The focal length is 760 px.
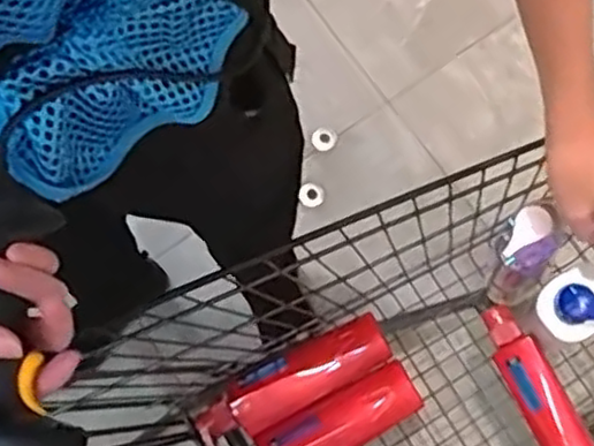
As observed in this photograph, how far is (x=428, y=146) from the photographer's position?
4.700 feet

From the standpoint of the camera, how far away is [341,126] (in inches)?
57.09

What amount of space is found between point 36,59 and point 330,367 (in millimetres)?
514

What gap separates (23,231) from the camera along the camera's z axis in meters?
0.419

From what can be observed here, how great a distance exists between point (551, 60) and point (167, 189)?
378mm

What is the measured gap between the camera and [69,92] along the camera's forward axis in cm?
45.1

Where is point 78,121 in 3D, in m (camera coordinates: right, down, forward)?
(-0.124, -0.057, 0.466)

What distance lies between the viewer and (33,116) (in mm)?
446

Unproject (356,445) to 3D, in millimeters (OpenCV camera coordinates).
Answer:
(73, 261, 865)

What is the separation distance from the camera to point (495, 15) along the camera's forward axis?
1.515 meters

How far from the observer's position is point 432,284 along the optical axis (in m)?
0.897

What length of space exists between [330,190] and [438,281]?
0.550m

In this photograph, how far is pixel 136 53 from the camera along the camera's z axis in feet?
1.528

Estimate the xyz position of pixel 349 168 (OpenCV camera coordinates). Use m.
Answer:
(0.107, -0.098, 1.433)

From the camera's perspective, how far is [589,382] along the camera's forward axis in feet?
2.749
